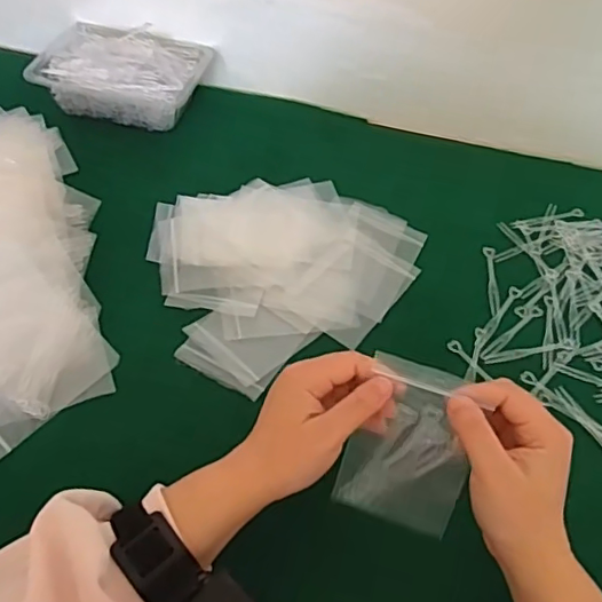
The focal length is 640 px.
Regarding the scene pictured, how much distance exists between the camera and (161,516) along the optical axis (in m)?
0.379

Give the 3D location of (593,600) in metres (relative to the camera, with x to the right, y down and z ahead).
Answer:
(0.167, 0.170, 0.366)

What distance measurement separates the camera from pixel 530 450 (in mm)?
385

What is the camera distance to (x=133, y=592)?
14.32 inches

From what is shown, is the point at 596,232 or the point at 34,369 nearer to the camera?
the point at 34,369

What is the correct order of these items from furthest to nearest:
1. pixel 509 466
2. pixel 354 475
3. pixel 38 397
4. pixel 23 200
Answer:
pixel 23 200 → pixel 38 397 → pixel 354 475 → pixel 509 466

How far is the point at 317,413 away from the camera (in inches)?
15.75

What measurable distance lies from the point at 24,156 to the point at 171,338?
236 millimetres

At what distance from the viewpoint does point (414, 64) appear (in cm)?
71.1

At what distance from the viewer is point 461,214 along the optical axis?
65.5 cm

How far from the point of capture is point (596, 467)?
19.40 inches

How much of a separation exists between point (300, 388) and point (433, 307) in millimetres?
218

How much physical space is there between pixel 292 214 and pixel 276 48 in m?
0.212

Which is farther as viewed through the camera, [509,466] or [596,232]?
[596,232]

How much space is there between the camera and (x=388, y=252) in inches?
24.27

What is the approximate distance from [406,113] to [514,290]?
0.259 metres

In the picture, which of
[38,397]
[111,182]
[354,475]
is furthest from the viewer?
[111,182]

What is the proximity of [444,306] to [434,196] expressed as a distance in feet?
0.463

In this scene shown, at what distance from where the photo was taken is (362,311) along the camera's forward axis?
0.572 m

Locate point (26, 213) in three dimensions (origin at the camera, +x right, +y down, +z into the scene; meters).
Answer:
(-0.233, -0.074, 0.545)

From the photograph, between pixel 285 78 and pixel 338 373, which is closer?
pixel 338 373

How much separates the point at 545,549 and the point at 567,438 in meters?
0.066

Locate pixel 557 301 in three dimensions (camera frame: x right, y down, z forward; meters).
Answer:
(0.238, 0.001, 0.595)
